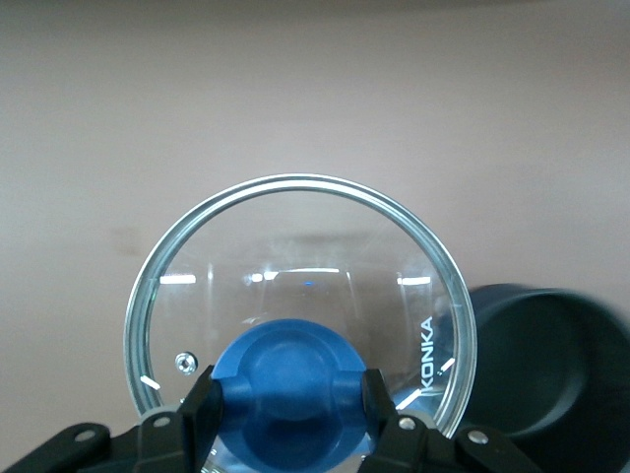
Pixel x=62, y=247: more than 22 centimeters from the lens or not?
yep

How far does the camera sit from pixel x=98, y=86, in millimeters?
around 383 millimeters

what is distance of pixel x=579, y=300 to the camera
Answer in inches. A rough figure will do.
around 13 inches

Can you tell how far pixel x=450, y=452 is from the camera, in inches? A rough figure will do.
around 4 inches

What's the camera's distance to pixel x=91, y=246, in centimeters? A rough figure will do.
around 38 centimeters

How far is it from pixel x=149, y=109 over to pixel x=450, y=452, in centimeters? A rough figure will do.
around 39 centimeters

